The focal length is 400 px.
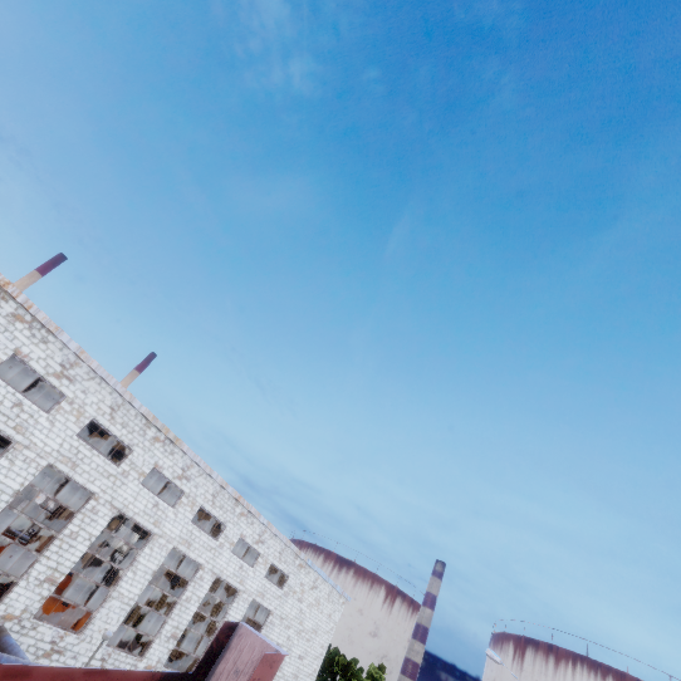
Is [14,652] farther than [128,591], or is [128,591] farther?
[128,591]

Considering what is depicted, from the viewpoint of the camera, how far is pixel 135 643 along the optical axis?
25.0m

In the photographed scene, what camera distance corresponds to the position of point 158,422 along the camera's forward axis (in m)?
22.4

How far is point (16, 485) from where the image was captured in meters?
17.5

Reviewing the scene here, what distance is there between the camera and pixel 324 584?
118 feet

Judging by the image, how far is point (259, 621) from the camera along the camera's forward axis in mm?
30850

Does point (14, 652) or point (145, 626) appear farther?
point (145, 626)

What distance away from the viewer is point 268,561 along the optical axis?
98.5ft

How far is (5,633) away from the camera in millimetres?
16816

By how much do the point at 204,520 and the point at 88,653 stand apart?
20.2m

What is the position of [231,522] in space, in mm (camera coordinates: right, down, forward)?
(-7232, 12191, 27095)

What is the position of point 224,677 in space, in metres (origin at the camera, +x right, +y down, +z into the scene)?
(-2.30, 6.71, 8.06)

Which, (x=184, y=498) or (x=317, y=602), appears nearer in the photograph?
(x=184, y=498)

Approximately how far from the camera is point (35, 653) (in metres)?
18.3

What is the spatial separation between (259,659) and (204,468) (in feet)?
61.5

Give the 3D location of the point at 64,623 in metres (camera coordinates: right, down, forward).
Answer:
(-14.68, 15.16, 21.82)

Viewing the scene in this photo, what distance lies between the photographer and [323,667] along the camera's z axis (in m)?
53.8

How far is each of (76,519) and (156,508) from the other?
4.10 m

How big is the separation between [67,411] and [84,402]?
80 centimetres

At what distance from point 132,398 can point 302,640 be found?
26350mm

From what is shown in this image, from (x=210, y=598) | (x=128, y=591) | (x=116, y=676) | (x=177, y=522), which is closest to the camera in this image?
(x=116, y=676)

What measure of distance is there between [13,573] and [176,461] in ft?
56.9

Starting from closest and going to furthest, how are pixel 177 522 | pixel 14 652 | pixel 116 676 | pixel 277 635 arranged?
pixel 116 676, pixel 14 652, pixel 177 522, pixel 277 635
